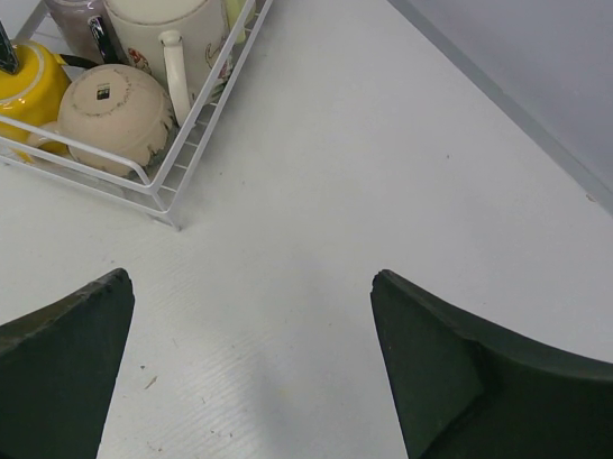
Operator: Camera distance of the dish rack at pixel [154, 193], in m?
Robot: 0.369 m.
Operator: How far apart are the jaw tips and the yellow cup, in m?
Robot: I estimate 0.317 m.
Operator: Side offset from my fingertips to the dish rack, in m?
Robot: It comes to 0.085 m to the left.
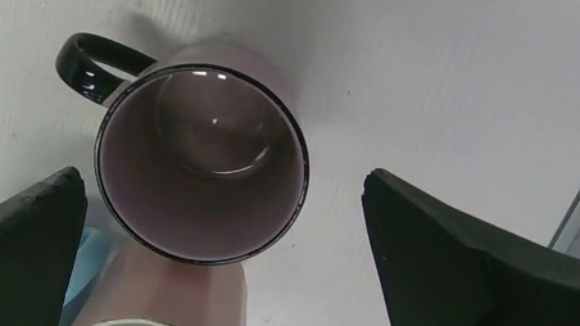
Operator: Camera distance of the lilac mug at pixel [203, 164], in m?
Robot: 0.292 m.
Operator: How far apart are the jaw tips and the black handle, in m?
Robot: I estimate 0.094 m.
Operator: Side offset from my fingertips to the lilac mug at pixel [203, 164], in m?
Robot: It comes to 0.014 m to the left.
